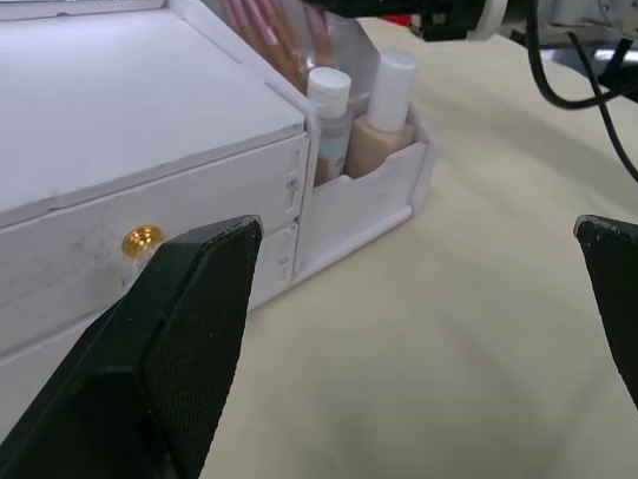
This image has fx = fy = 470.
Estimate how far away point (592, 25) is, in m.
0.295
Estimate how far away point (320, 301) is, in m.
0.270
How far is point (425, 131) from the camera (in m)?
0.302
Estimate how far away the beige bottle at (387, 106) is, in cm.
28.3
